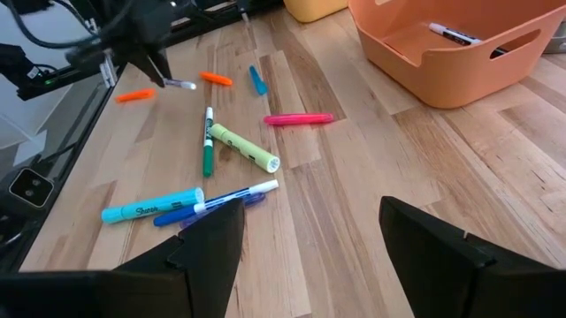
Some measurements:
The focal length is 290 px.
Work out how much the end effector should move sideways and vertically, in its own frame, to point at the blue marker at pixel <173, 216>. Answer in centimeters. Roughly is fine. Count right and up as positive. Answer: (-13, -11)
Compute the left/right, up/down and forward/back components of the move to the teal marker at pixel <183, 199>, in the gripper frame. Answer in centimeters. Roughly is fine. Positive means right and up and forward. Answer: (-12, -9, 17)
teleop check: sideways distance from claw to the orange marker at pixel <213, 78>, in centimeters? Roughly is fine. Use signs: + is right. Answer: -14
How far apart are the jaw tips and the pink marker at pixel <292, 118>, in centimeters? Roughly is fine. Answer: 25
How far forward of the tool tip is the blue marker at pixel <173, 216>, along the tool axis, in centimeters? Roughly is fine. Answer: 16
